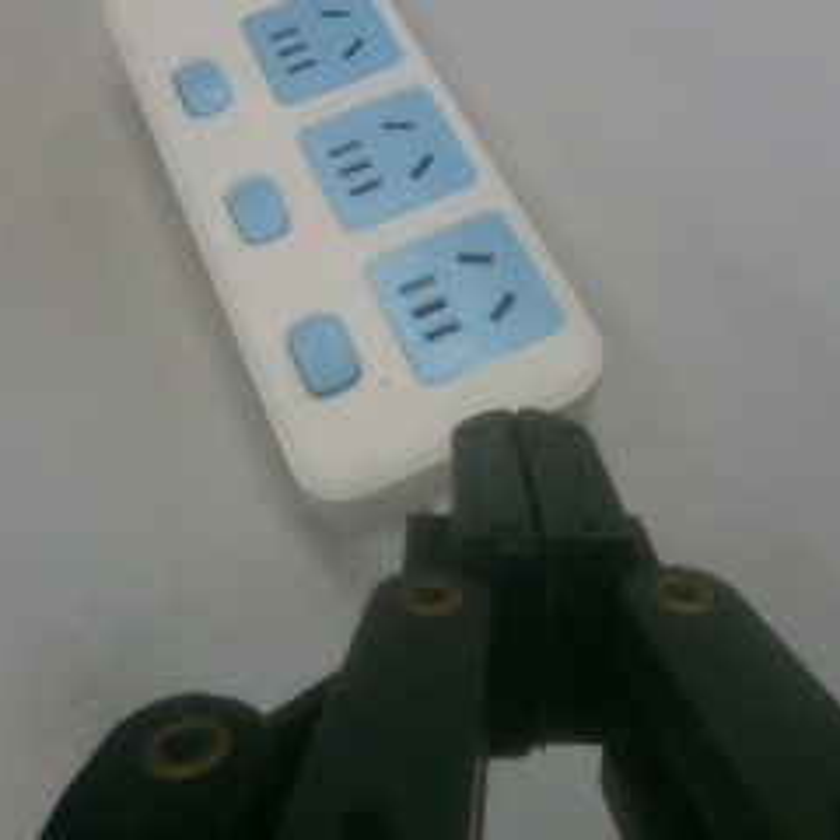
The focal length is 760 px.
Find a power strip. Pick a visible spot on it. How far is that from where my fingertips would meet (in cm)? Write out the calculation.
Where the fingertips would meet: pixel (506, 464), depth ~ 11.2 cm
Power strip: pixel (372, 225), depth ~ 17.3 cm
Forward = object depth - fingertip depth = 17.3 - 11.2 = 6.1 cm
Right of the fingertips ~ -2.6 cm
Down from the fingertips ~ -5.1 cm
Total distance = sqrt(forward**2 + right**2 + down**2) = sqrt(6.1**2 + (-2.6)**2 + (-5.1)**2) = 8.4 cm
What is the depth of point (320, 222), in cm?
17.4
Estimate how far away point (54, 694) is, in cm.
16.7
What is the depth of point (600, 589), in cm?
7.7
